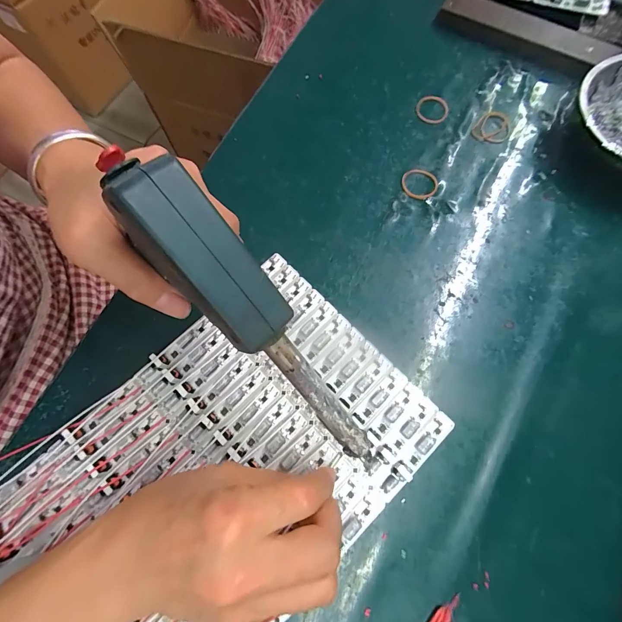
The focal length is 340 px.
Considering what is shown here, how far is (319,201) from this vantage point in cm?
30.7

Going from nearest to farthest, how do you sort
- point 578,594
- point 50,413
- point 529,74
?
point 578,594, point 50,413, point 529,74

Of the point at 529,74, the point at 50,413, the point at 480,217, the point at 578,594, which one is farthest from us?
the point at 529,74

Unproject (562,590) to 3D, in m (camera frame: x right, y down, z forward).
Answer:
(0.160, 0.178, 0.214)

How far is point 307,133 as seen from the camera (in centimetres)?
32.7

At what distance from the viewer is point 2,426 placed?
294mm

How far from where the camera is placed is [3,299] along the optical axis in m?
0.232

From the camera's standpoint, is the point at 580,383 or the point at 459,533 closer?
the point at 459,533

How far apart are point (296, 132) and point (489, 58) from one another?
0.706 ft

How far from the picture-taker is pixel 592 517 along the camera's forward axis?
0.224 metres

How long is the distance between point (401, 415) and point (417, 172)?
21.5cm

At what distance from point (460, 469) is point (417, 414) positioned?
46mm

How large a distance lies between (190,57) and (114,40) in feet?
0.685

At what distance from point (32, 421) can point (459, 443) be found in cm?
31.8

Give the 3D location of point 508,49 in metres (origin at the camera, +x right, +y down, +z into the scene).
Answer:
(0.198, -0.263, 0.339)

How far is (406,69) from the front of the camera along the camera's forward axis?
34.0cm

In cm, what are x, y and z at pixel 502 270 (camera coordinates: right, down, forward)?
(15.9, -3.4, 27.9)

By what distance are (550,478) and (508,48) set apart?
395 millimetres

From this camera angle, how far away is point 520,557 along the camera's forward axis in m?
0.220

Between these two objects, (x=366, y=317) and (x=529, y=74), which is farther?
(x=529, y=74)

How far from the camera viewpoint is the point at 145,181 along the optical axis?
11.6cm

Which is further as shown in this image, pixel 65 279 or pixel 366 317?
pixel 65 279

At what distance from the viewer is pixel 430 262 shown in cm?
28.3
